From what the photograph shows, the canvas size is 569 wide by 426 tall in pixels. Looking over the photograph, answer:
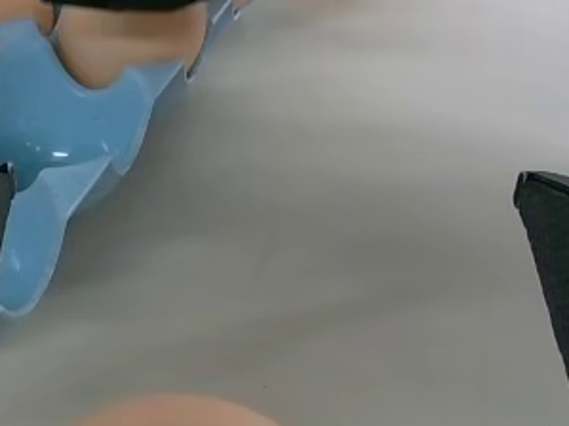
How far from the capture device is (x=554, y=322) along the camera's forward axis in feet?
0.329

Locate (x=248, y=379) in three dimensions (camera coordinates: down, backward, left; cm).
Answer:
(3.6, -16.8, 0.8)

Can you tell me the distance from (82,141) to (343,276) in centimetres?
7.5

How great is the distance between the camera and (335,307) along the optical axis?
0.615 ft

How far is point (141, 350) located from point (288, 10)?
17.7 cm

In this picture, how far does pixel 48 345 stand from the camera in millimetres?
172

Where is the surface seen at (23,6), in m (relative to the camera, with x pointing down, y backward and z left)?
(-0.055, -0.192, 0.070)

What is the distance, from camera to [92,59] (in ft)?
0.627

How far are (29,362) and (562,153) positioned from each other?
17.1 centimetres

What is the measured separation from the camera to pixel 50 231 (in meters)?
0.155

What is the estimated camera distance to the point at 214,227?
208 mm

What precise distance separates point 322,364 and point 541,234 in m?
0.082

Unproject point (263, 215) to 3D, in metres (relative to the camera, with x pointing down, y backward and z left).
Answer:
(0.001, -0.213, 0.006)

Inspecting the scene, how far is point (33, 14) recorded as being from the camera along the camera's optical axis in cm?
19.3

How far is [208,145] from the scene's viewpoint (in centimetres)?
23.3

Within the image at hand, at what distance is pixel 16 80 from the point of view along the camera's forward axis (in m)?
0.182
